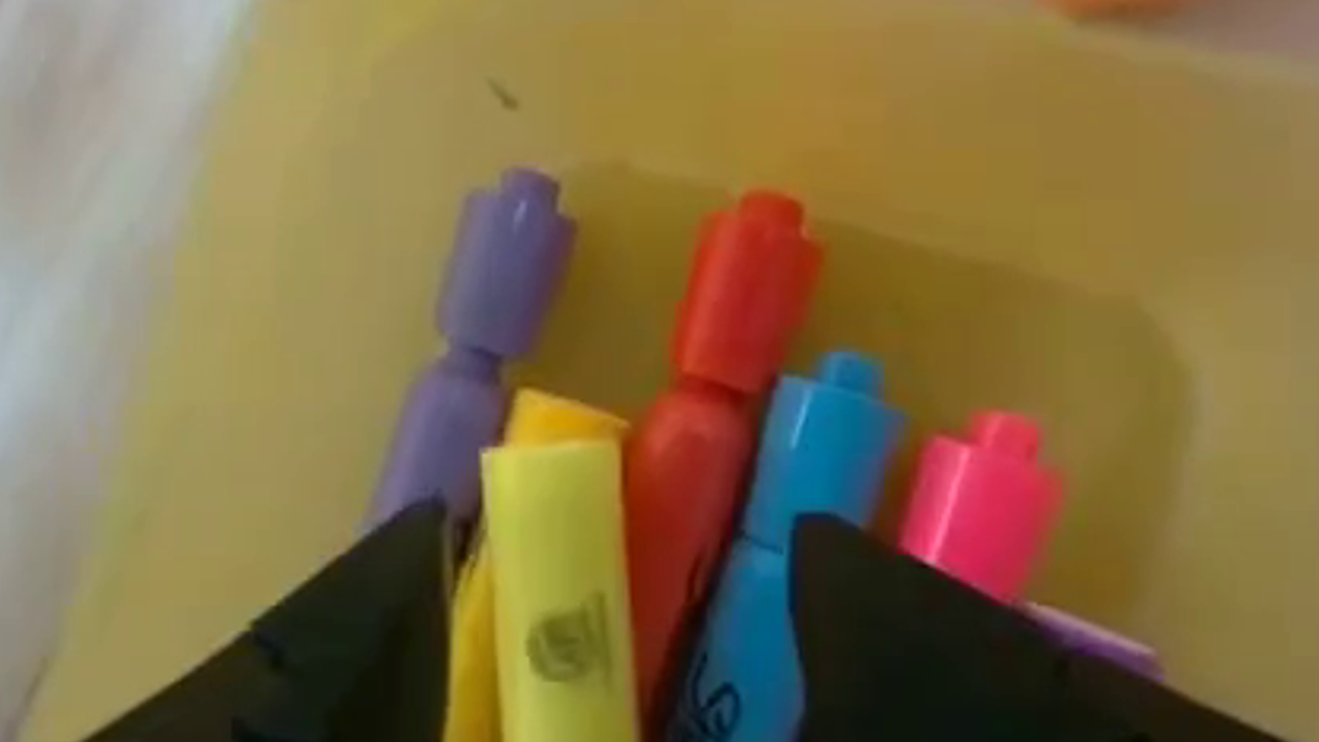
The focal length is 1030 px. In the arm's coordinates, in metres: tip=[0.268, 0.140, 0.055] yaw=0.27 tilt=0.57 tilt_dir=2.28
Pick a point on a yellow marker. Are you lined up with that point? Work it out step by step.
Yellow marker: pixel (556, 651)
Where the gripper would land: (660, 551)
Offset right in the picture: about -0.010 m
Offset up in the picture: about -0.011 m
Picture right, in the arm's axes = (cos(yaw), sin(yaw)) = (cos(0.27), sin(0.27)) = (0.964, 0.267)
Picture up, in the arm's axes = (-sin(yaw), cos(yaw)) = (-0.267, 0.964)
Move = offset right * picture right + offset up * picture up = -0.010 * (0.964, 0.267) + (-0.011) * (-0.267, 0.964) = (-0.007, -0.013) m
Goal = tip + move = (0.268, 0.140) + (-0.007, -0.013) = (0.261, 0.127) m
Distance to move = sqrt((-0.007)^2 + (-0.013)^2) = 0.015 m
Lined up (within 0.02 m)? 0.015 < 0.02, so yes
